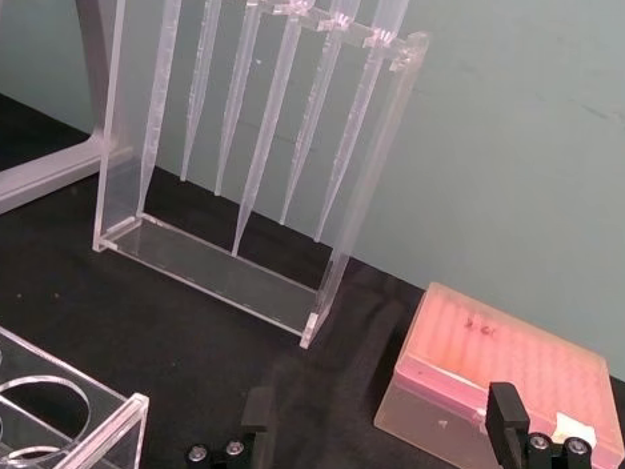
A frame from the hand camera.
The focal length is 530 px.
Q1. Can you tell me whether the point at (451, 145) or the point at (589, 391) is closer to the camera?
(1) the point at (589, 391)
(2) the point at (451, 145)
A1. 1

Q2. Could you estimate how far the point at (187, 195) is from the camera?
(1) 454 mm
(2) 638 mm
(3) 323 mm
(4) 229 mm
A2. 1

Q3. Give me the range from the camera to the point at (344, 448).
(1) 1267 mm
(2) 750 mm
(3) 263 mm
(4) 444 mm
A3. 3

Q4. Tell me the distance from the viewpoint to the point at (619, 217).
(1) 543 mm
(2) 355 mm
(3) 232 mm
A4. 1

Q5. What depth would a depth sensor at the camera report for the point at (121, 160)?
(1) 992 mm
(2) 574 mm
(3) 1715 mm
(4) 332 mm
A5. 4

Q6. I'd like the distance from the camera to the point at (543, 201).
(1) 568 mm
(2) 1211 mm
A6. 1

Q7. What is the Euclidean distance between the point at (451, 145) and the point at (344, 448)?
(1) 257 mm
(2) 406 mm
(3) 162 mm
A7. 2

